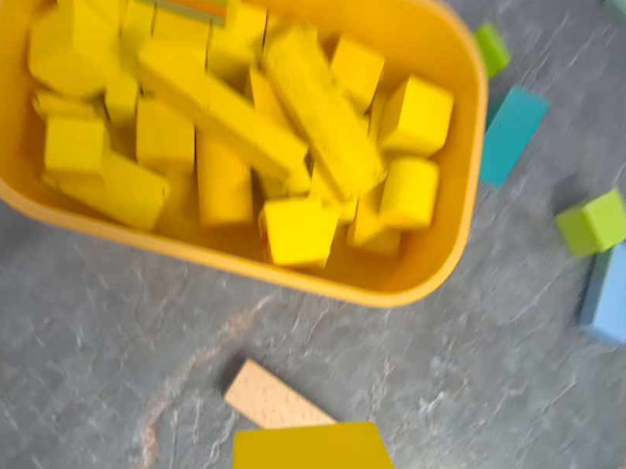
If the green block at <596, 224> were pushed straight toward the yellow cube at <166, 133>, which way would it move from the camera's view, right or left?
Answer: left
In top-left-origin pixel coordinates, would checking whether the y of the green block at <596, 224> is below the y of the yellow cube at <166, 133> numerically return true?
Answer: no
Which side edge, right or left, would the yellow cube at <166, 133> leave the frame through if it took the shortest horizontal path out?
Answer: left
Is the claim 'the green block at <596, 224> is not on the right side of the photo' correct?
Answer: no
